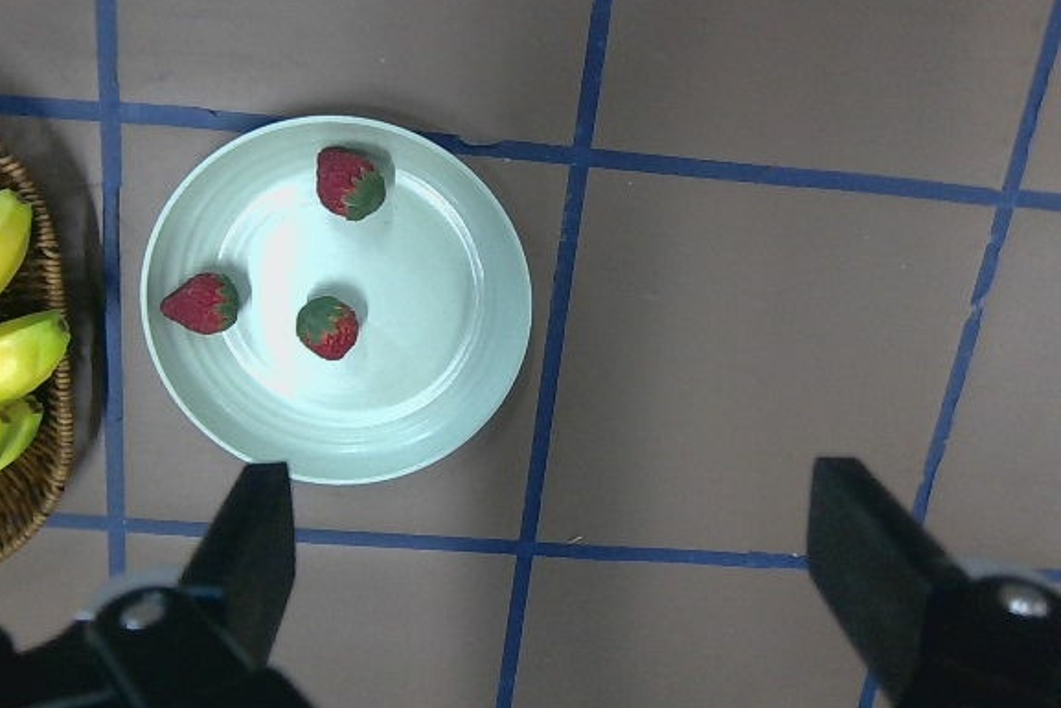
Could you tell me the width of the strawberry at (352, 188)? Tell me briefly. Something like 3.2 centimetres.
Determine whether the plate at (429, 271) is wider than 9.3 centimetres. Yes
